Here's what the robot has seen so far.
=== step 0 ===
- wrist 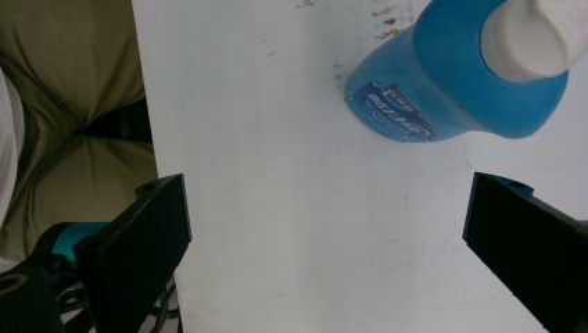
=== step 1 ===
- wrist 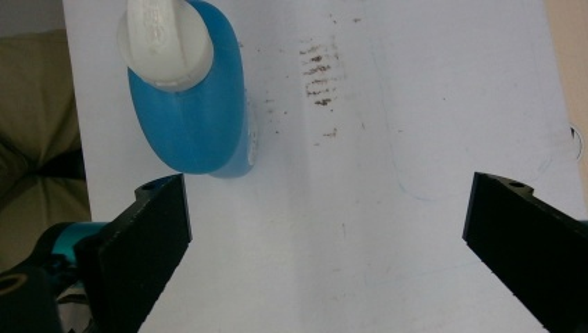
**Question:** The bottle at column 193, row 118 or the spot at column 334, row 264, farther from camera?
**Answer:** the spot at column 334, row 264

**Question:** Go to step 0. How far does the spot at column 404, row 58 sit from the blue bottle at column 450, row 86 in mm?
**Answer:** 30mm

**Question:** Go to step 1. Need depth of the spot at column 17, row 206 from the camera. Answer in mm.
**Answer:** 403mm

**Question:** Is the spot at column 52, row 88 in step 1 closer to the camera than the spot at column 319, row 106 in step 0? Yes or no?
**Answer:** no

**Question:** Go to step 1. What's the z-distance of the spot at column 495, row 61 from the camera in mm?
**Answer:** 323mm

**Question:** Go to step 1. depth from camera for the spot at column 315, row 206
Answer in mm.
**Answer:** 300mm

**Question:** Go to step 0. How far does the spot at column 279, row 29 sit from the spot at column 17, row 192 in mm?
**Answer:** 374mm

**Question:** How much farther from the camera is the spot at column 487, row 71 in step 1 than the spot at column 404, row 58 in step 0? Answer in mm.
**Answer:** 169mm

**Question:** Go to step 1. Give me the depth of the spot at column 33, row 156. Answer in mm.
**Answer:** 445mm

